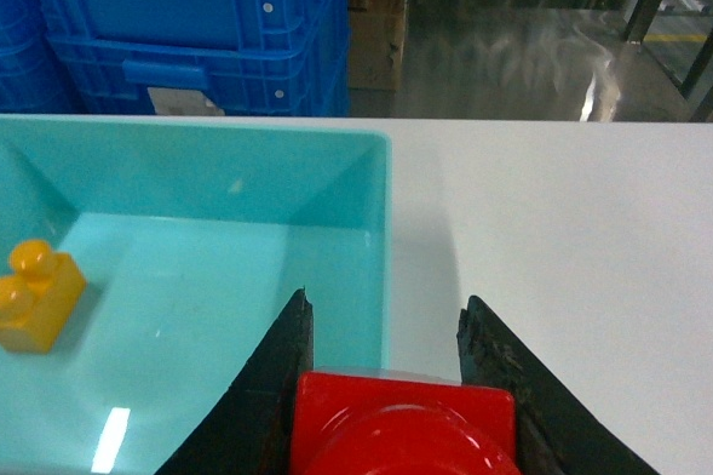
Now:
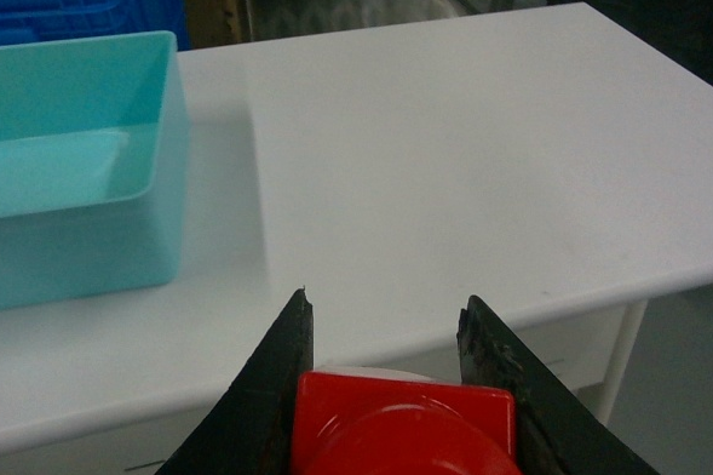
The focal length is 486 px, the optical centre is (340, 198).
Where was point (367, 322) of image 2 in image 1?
out of view
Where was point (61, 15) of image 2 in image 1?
[237, 57]
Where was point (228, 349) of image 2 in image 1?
out of view
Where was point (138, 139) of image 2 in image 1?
[311, 248]
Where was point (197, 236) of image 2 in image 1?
hidden
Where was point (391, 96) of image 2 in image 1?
[642, 237]
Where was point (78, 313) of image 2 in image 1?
out of view
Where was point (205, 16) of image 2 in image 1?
[368, 47]
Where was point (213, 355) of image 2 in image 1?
out of view
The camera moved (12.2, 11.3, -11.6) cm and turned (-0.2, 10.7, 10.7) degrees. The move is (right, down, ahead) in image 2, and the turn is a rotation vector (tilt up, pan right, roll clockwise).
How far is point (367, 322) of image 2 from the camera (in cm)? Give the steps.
Match in image 1: out of view, so can't triangulate
Estimated depth ~ 36.0 cm
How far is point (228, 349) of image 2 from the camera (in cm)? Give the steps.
Match in image 1: out of view, so can't triangulate
Estimated depth ~ 34.5 cm
